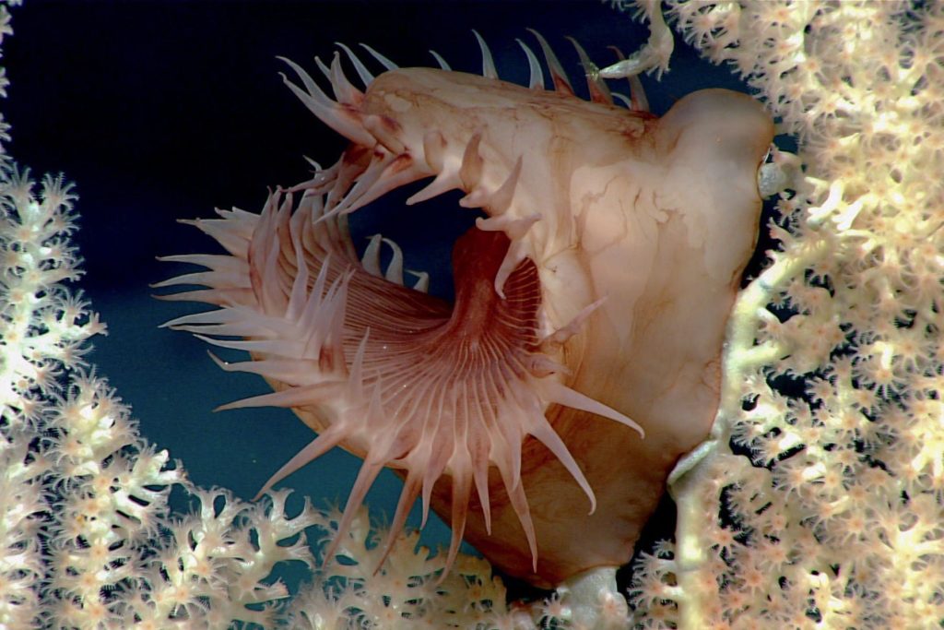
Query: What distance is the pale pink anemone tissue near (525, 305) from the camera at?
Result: The camera is 359 mm from the pale pink anemone tissue near (525, 305).
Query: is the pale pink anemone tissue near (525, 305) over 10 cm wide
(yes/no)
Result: Yes
